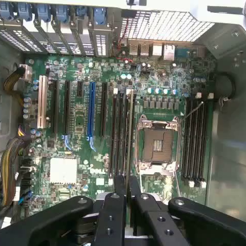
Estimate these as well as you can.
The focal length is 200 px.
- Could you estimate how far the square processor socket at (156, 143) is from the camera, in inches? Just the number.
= 13.6
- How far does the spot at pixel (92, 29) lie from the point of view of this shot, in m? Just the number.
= 0.229
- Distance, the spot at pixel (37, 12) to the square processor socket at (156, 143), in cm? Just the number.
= 25.4
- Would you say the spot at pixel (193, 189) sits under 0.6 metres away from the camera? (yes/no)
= Yes.
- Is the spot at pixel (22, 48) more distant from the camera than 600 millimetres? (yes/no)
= No.
